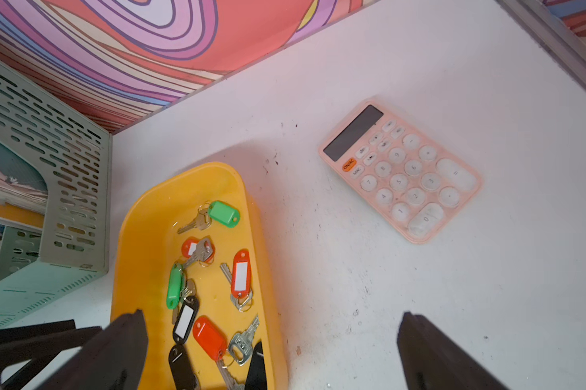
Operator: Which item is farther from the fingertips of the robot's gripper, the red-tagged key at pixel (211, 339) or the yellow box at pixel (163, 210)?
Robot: The yellow box.
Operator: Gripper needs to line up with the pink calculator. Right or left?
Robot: Right.
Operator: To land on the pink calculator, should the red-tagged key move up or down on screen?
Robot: Up.
